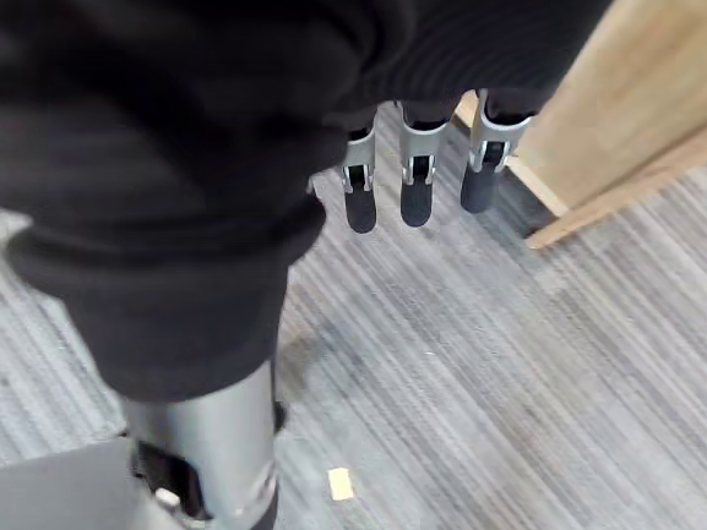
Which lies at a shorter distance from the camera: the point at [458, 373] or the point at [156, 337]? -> The point at [156, 337].
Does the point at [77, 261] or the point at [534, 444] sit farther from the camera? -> The point at [534, 444].
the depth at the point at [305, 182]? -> 6.8 cm.
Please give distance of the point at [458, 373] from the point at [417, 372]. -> 5.7 cm.
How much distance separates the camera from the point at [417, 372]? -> 52.7 cm.
